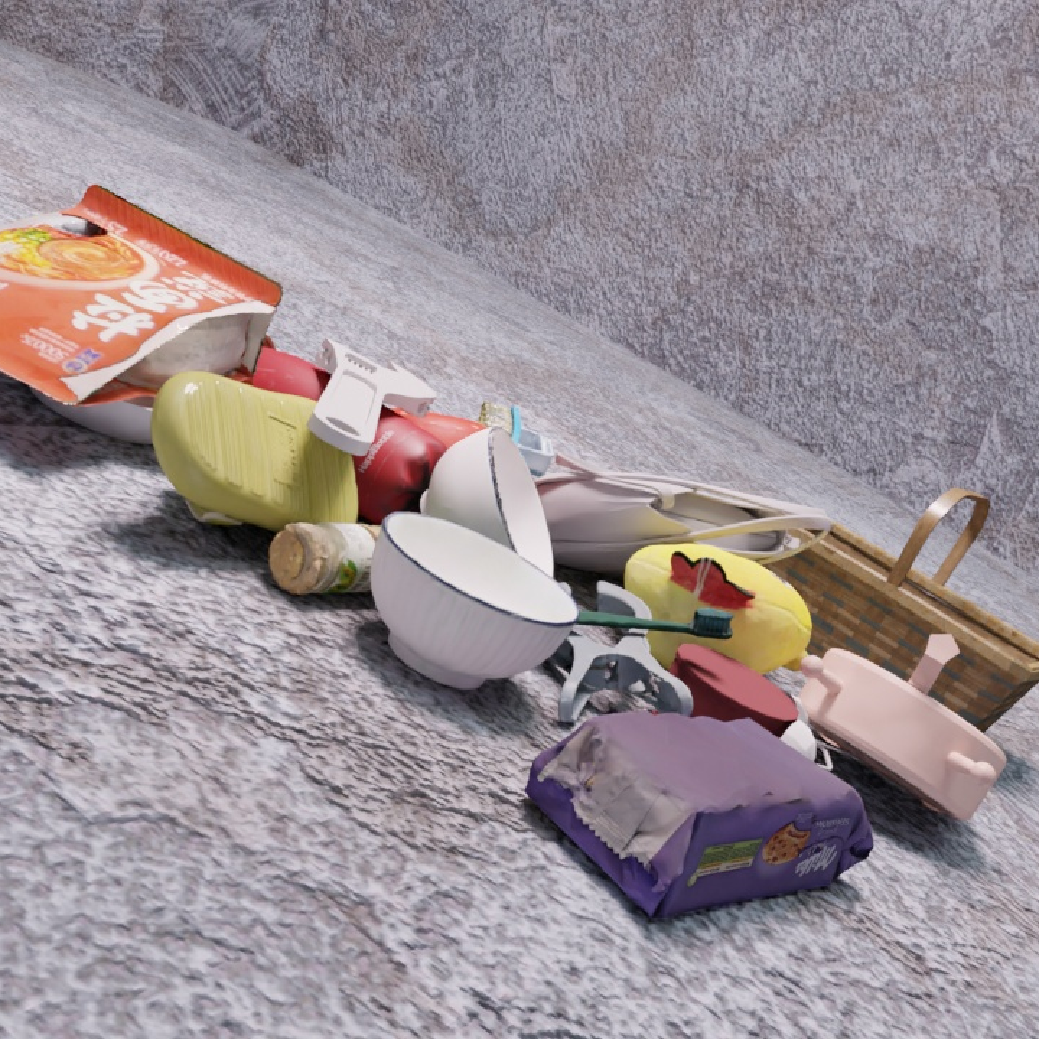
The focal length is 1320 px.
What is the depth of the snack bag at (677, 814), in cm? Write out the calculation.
Edges: (526, 785), (871, 848)
Physical size ≈ 17.4 cm
Size in pixels = sqrt((871 - 526)^2 + (848 - 785)^2) = 351 px
Distance = focal length * physical size / size in pixels = 1320 * 17.4 / 351 = 65.4 cm
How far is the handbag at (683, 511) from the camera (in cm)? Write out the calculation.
Edges: (535, 480), (824, 534)
Physical size ≈ 22.4 cm
Size in pixels = sqrt((824 - 535)^2 + (534 - 480)^2) = 294 px
Distance = focal length * physical size / size in pixels = 1320 * 22.4 / 294 = 100.6 cm
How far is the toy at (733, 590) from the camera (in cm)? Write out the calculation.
Edges: (626, 590), (804, 601)
Physical size ≈ 12.6 cm
Size in pixels = sqrt((804 - 626)^2 + (601 - 590)^2) = 178 px
Distance = focal length * physical size / size in pixels = 1320 * 12.6 / 178 = 93.4 cm
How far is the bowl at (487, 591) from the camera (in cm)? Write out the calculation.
Edges: (377, 543), (566, 638)
Physical size ≈ 11.6 cm
Size in pixels = sqrt((566 - 377)^2 + (638 - 543)^2) = 212 px
Distance = focal length * physical size / size in pixels = 1320 * 11.6 / 212 = 72.2 cm
